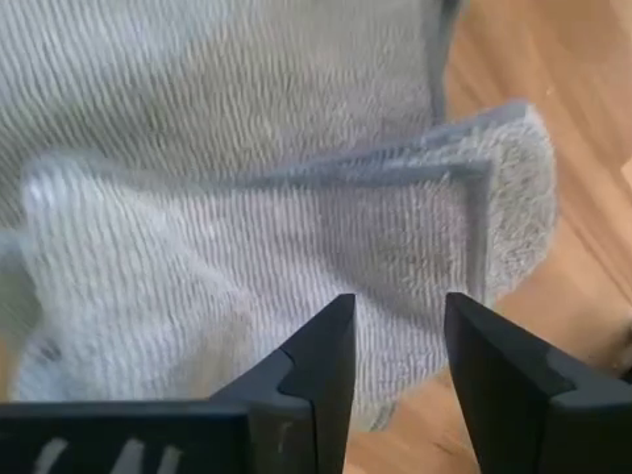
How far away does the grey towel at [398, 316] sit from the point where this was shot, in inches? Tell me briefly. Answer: In camera coordinates, the grey towel at [398, 316] has a depth of 6 inches.
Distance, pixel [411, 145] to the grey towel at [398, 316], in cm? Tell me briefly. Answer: The distance from pixel [411, 145] to the grey towel at [398, 316] is 6 centimeters.
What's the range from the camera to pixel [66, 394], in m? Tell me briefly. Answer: Looking through the camera, pixel [66, 394] is about 0.13 meters away.
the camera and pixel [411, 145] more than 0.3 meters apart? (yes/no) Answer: no
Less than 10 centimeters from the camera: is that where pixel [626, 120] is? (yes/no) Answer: no
